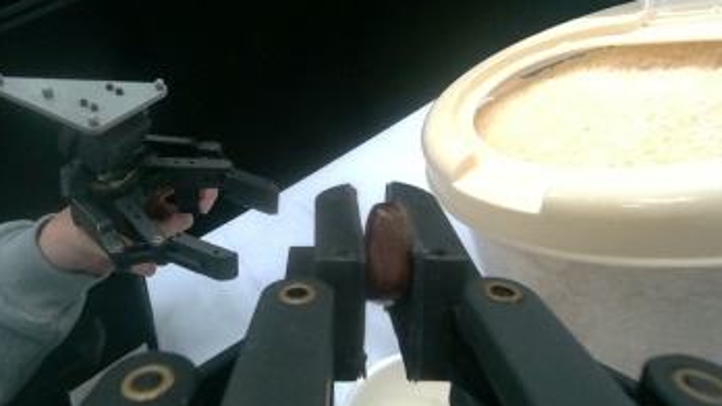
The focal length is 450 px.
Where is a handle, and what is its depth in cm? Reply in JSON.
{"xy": [389, 251], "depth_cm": 8.6}
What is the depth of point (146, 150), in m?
0.313
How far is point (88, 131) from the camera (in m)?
0.257
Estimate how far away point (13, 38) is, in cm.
92.4
